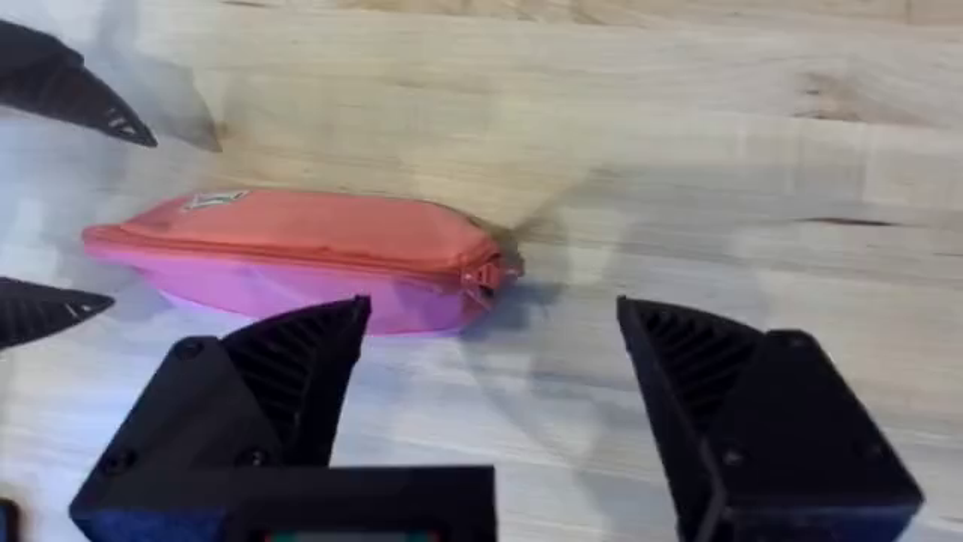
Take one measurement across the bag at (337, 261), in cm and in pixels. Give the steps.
Actual size ≈ 25.7 cm
Endpoints: (83, 237), (515, 278)
Apparent size = √((515 - 83)² + (278 - 237)²) = 434 px
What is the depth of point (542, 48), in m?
0.342
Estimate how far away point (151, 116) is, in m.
0.380
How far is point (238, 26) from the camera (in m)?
0.367
